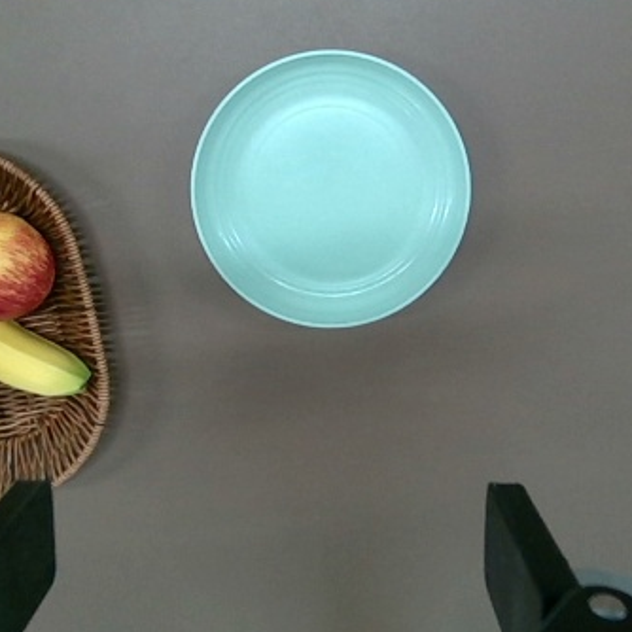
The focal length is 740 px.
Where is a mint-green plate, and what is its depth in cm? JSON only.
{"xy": [332, 184], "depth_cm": 53.4}
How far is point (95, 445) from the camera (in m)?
0.576
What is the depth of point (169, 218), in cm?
54.3
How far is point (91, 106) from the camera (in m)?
0.529
